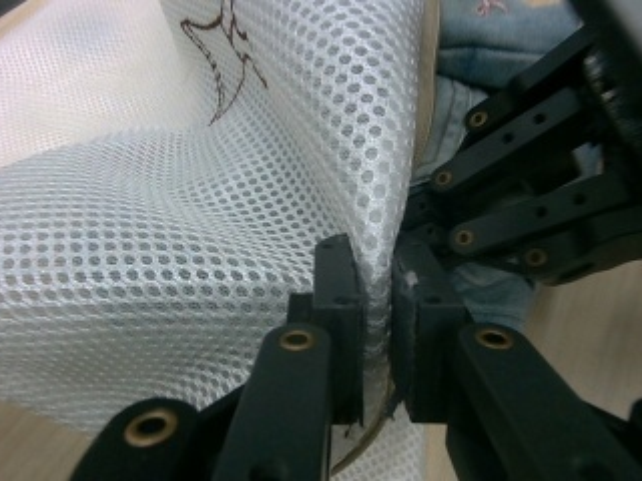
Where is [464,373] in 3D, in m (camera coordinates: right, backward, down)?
(0.021, -0.062, 0.019)

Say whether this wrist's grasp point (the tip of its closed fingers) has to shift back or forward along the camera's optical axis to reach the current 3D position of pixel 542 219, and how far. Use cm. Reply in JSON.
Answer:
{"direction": "forward", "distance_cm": 2.9}

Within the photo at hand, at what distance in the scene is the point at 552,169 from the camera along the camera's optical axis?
167 mm

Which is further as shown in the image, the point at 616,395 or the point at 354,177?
the point at 616,395

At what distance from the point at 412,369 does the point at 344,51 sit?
74mm

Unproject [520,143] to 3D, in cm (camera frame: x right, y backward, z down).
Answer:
(7.4, -15.9, -3.6)

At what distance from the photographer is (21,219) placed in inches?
4.57

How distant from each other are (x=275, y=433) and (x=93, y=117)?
0.883ft

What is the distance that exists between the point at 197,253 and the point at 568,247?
0.378 feet

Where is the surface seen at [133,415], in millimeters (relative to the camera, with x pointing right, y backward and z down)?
(-25, -58, 23)

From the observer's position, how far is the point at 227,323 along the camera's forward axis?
0.356ft

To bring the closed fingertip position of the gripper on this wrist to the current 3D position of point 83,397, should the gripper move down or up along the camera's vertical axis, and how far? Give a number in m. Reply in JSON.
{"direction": "down", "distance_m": 0.041}

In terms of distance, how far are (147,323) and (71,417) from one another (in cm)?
7.3

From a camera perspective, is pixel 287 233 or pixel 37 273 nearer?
pixel 37 273

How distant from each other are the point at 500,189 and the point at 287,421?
0.492 feet

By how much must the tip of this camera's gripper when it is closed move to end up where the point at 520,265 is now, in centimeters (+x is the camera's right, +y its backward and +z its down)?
(5.7, -3.8, 0.1)

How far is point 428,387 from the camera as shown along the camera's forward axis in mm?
74

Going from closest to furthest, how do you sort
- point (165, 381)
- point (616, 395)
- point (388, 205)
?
point (388, 205), point (165, 381), point (616, 395)

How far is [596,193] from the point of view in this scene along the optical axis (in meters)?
0.13

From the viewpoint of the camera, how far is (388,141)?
0.10m

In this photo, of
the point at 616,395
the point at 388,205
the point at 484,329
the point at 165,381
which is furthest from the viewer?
the point at 616,395

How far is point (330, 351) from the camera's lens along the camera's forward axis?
2.56 inches

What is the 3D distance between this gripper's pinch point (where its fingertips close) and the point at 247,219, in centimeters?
5.1

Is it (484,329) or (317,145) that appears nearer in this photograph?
(484,329)

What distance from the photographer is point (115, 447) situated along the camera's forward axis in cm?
5.2

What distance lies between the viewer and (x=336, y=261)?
0.294 ft

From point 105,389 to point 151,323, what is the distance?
1.66 inches
